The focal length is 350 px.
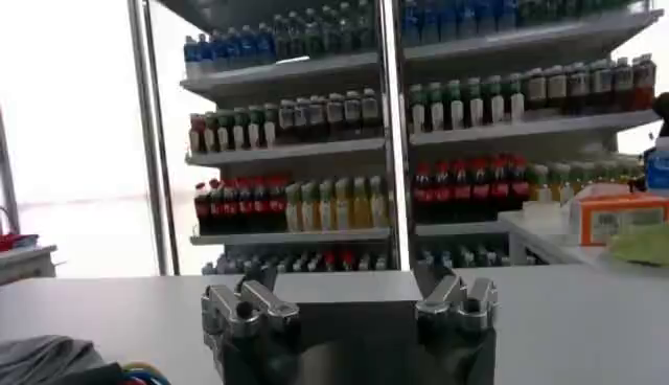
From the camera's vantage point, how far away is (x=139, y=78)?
220.6 centimetres

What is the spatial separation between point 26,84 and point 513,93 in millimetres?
3112

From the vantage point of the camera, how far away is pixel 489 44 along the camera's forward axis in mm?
1290

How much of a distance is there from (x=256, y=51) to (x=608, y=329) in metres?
1.523

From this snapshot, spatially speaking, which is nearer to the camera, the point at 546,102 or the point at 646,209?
the point at 646,209

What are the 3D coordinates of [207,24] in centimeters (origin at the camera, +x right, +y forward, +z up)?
(-66.3, 173.8, 88.1)

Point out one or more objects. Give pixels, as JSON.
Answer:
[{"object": "grey shirt", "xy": [46, 361]}]

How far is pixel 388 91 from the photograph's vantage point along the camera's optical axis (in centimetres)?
120.9

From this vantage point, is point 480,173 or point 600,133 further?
point 600,133

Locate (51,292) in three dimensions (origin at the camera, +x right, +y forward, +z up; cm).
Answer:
(-57.5, 68.6, -18.6)

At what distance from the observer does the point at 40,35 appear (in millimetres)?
2359

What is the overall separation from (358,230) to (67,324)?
3.254ft

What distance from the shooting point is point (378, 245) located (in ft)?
5.182

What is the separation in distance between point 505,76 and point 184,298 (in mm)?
1307

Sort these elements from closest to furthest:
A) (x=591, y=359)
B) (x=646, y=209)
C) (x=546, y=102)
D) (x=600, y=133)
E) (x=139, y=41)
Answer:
1. (x=591, y=359)
2. (x=646, y=209)
3. (x=546, y=102)
4. (x=600, y=133)
5. (x=139, y=41)

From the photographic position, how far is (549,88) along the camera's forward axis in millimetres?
1267

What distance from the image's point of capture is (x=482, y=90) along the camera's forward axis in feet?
4.329

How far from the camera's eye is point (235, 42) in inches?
59.79
